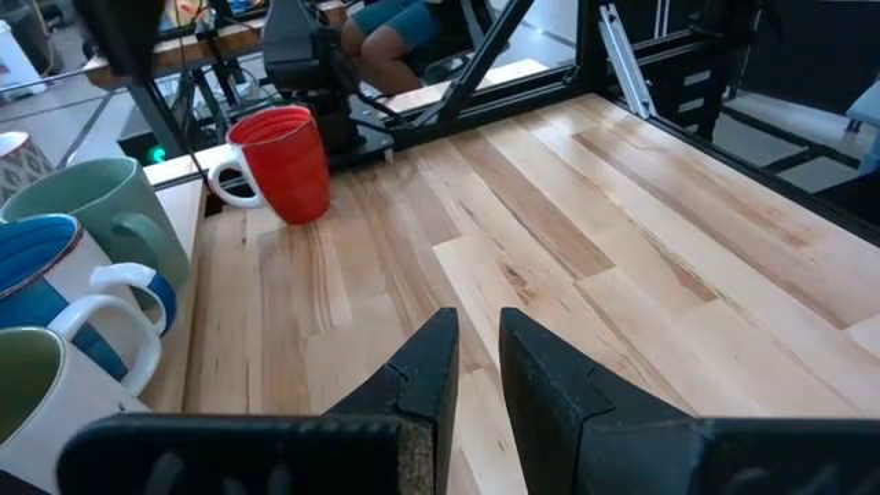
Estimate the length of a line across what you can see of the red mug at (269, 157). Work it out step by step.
True size ≈ 10.2 cm
Edge pixels: (269, 109), (269, 206)
Size in pixels = 206 - 109 = 97 px
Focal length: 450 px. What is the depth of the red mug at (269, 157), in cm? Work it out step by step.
Depth = focal length × true size / size in pixels = 450 × 10.2 / 97 = 47.3 cm
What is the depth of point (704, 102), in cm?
68.7
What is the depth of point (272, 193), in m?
0.455
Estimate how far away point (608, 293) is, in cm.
35.2
